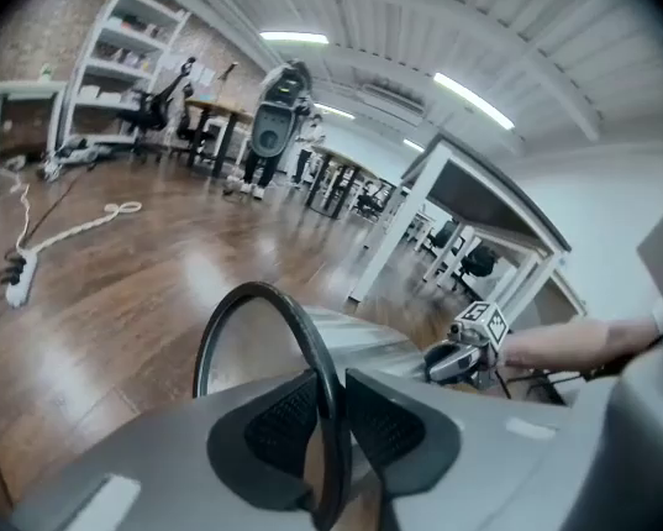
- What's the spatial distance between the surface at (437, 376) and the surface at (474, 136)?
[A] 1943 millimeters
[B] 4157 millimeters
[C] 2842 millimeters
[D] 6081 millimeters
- [B] 4157 millimeters
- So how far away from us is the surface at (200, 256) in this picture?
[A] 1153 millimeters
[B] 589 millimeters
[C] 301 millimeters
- [B] 589 millimeters
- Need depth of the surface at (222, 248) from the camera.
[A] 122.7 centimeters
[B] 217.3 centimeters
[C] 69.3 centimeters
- [C] 69.3 centimeters
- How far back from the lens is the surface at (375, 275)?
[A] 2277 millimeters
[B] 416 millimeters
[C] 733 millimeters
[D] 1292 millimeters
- [C] 733 millimeters
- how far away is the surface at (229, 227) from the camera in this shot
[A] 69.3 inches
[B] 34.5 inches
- [B] 34.5 inches
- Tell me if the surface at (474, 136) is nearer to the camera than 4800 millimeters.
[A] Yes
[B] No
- [A] Yes
